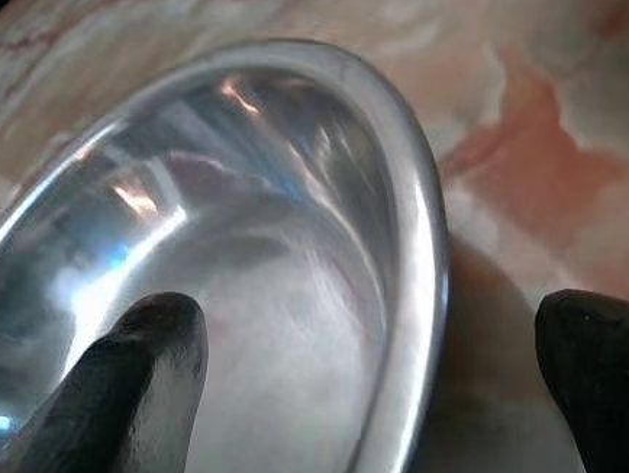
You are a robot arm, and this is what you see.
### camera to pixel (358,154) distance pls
about 125 mm

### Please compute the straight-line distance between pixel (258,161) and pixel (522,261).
about 74 mm

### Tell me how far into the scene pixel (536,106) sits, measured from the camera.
about 151 mm

